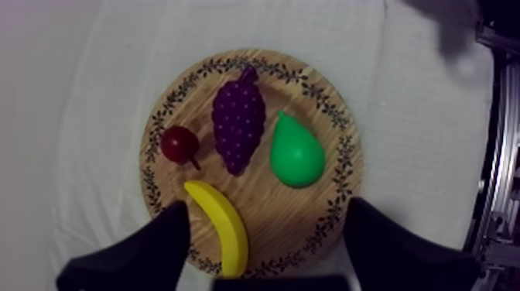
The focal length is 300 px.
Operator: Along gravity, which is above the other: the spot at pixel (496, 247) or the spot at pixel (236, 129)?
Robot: spot at pixel (236, 129)
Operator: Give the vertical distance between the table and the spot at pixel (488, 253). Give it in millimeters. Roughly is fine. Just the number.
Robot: 28
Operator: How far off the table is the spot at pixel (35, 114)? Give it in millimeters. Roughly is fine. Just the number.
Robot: 77
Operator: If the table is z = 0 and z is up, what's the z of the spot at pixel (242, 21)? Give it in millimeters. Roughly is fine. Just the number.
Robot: 0
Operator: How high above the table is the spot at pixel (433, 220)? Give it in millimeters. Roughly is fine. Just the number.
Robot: 0
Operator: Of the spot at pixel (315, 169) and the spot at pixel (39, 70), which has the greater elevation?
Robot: spot at pixel (39, 70)
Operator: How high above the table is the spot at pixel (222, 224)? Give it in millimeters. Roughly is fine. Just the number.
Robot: 38
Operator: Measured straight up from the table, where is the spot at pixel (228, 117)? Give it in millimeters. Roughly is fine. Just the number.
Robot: 52
